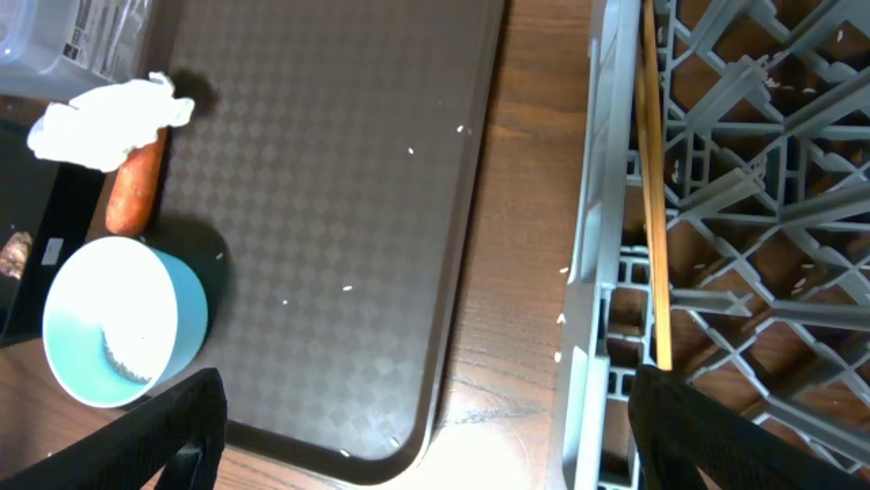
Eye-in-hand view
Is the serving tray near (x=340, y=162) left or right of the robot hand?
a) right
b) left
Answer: b) left
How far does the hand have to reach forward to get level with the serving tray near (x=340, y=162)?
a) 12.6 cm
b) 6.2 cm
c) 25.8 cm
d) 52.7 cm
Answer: c) 25.8 cm
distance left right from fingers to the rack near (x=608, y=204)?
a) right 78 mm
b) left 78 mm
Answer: a) right 78 mm
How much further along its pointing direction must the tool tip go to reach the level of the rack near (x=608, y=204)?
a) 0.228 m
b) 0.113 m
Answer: b) 0.113 m
